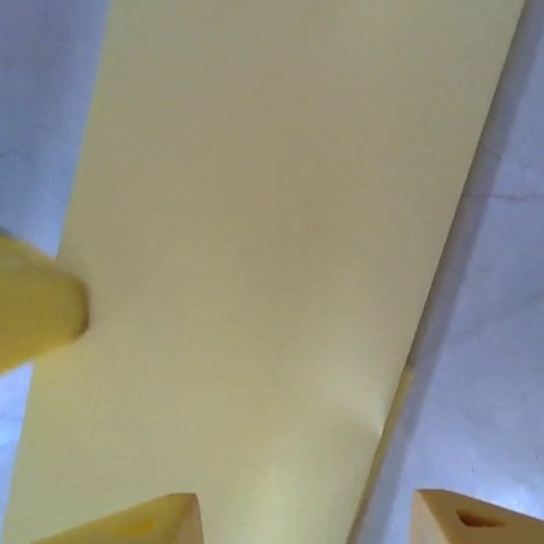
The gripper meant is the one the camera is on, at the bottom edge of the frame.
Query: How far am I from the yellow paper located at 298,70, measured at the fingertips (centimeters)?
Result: 11.4
